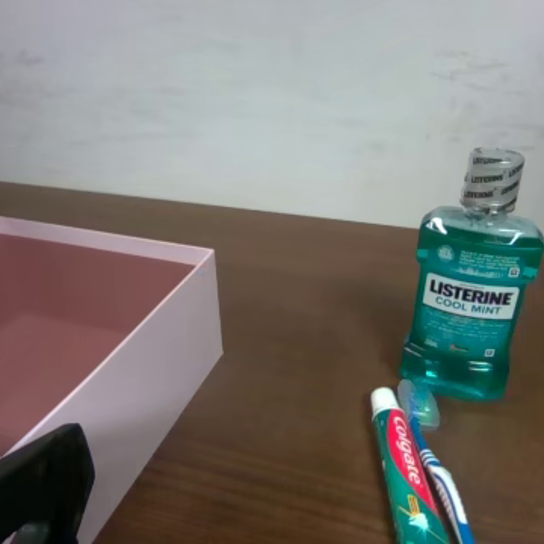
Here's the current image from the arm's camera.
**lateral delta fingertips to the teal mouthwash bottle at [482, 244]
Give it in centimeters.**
right by 9.4 cm

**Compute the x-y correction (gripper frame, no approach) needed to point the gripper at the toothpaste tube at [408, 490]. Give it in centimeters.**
right by 4.5 cm, down by 14.8 cm

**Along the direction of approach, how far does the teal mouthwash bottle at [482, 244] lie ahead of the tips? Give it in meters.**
0.205 m

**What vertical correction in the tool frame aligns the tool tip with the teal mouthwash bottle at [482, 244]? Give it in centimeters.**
down by 3.8 cm

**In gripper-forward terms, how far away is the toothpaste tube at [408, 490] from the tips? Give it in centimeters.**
12.1 cm

